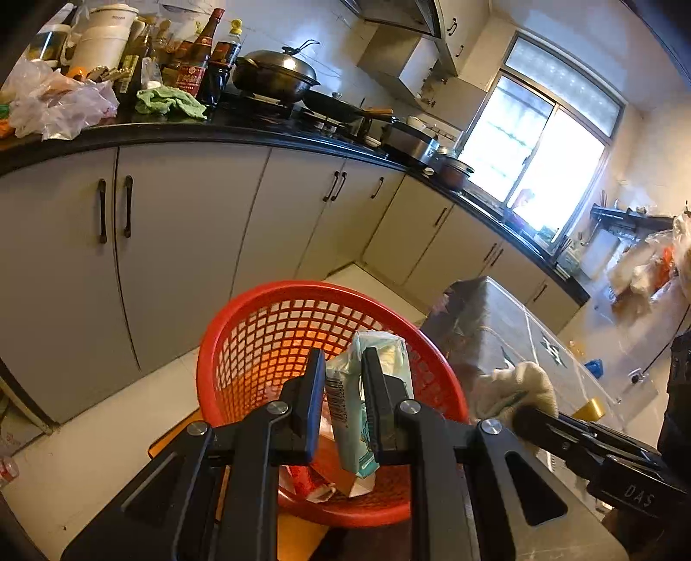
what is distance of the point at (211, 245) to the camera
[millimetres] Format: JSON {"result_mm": 637}
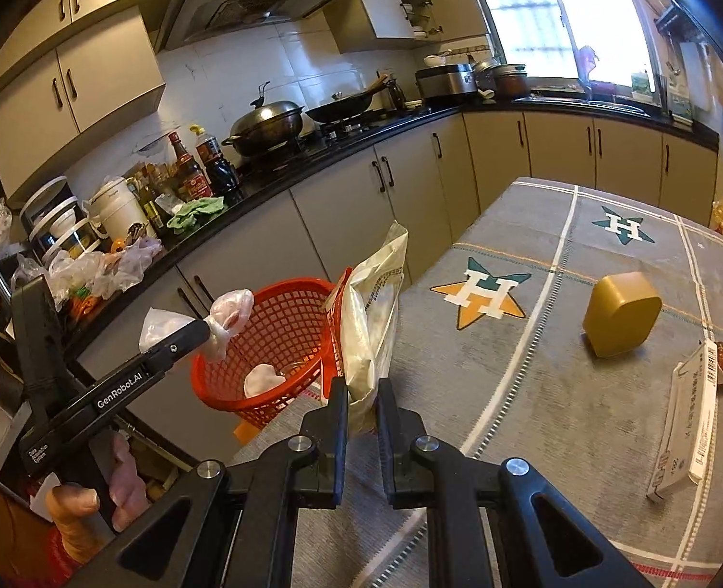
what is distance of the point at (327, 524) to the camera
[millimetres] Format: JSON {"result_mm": 149}
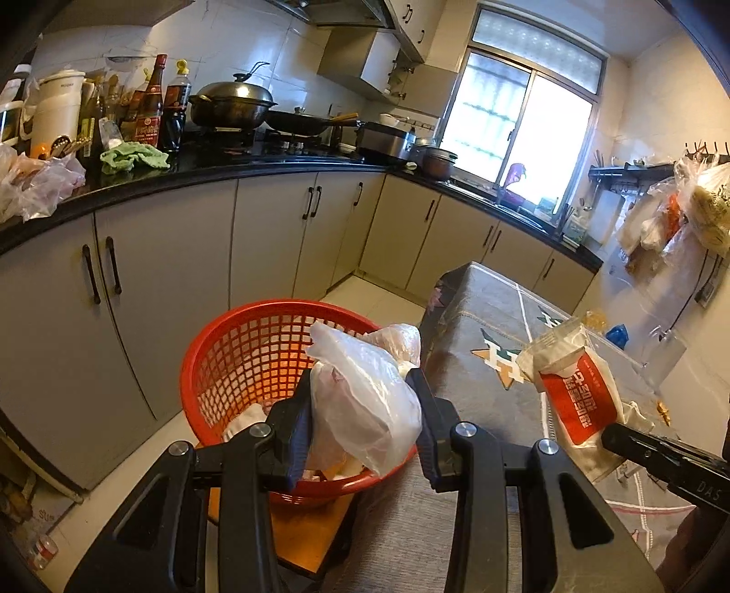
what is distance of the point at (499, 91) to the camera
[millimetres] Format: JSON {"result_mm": 1553}
